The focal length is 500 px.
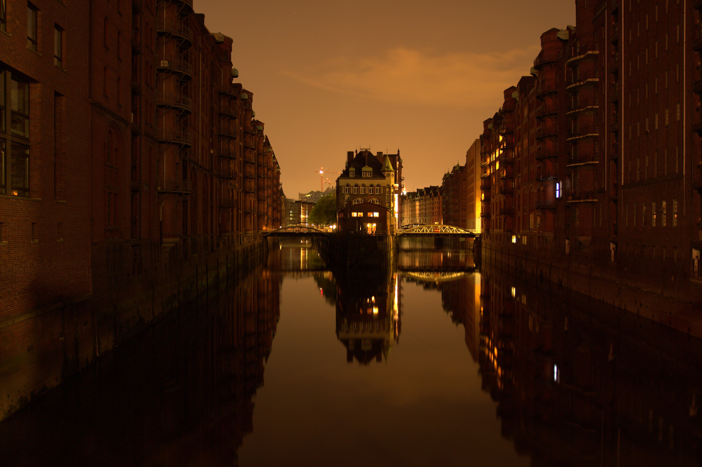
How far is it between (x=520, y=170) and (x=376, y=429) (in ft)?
155

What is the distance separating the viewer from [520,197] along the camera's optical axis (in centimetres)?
5416

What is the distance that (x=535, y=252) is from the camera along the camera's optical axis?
43312 mm

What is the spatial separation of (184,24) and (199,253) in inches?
631

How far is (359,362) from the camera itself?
20.5m

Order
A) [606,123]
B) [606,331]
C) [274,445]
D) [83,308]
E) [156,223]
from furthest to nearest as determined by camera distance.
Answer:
[606,123] → [156,223] → [606,331] → [83,308] → [274,445]

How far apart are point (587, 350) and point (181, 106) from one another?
82.1 ft

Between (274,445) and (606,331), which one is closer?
(274,445)

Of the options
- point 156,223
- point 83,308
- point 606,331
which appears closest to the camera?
point 83,308

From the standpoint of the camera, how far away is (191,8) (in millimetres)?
32469

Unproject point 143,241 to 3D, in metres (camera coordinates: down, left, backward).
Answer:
(0.38, 10.40, -24.95)

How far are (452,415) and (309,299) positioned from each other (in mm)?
24725

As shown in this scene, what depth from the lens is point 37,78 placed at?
13617 millimetres

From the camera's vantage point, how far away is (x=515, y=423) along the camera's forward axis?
45.0 ft

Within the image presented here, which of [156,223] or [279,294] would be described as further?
[279,294]

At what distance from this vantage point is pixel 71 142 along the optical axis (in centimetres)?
1576

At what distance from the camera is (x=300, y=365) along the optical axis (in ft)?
65.8

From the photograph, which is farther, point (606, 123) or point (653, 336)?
point (606, 123)

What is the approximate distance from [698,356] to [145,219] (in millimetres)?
25081

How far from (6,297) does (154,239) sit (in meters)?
15.1

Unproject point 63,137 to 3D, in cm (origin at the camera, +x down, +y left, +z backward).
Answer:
(-295, 883, -1523)

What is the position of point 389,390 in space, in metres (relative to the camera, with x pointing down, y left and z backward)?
(5.35, -1.32, -16.88)

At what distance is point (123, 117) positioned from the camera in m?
21.8
